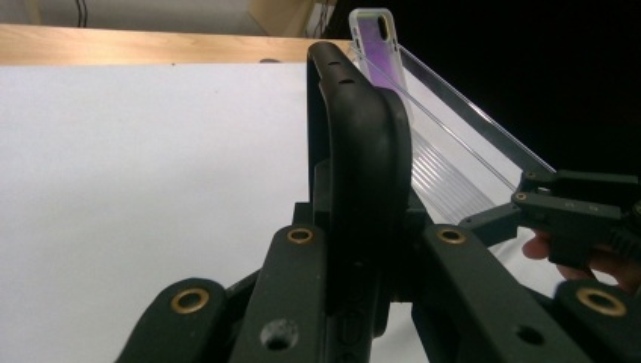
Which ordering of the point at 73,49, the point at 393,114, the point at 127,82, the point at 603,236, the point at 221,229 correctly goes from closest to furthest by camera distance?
the point at 393,114 → the point at 603,236 → the point at 221,229 → the point at 127,82 → the point at 73,49

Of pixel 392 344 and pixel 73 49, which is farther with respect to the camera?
pixel 73 49

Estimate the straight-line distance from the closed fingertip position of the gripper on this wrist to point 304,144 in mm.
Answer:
230

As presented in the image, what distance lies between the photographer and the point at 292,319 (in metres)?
0.051

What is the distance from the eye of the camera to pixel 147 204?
0.743ft

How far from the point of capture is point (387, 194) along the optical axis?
0.070 metres

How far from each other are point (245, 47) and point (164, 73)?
0.555ft

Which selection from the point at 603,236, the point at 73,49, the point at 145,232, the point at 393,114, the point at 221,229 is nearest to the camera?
the point at 393,114

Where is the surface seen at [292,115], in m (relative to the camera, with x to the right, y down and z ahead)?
(-0.031, -0.073, 0.363)

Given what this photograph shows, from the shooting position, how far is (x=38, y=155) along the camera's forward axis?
0.725ft

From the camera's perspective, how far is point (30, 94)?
0.825 ft

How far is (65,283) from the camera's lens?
0.581 ft

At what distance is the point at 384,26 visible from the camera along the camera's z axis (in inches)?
15.95

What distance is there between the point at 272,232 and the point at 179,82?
0.622 feet

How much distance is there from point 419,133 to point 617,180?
0.266 m

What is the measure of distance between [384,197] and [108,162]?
0.237 metres

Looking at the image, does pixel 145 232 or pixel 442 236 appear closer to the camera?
pixel 442 236

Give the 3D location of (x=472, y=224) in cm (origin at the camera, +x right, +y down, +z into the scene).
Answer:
(8.7, 2.5, 18.8)

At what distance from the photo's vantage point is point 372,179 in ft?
0.225

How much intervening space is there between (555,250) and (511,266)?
16.3 cm

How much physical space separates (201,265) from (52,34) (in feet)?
1.030

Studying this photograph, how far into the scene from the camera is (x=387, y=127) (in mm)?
68

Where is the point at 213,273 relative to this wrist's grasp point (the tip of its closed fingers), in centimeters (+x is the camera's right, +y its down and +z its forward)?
(-7.9, 5.2, 9.9)

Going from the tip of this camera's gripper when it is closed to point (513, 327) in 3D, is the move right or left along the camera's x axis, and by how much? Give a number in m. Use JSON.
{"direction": "right", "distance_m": 0.020}

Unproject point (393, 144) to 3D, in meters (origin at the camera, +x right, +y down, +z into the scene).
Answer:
(0.015, -0.008, 0.068)

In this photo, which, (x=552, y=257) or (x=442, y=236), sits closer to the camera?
(x=442, y=236)

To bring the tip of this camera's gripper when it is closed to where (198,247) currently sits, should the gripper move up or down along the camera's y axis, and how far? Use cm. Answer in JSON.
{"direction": "down", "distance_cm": 3.7}
